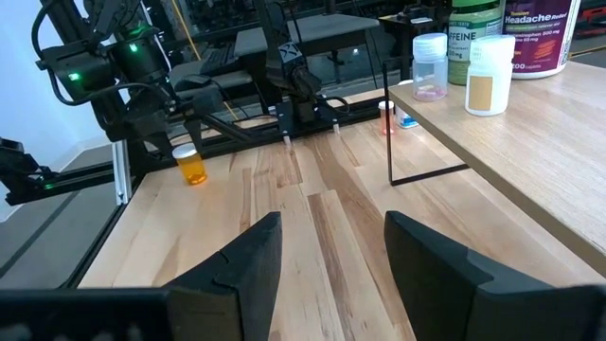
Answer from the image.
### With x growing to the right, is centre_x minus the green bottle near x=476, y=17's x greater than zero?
no

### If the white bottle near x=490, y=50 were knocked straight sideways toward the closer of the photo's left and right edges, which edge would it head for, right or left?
right

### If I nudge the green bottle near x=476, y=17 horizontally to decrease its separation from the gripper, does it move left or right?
left

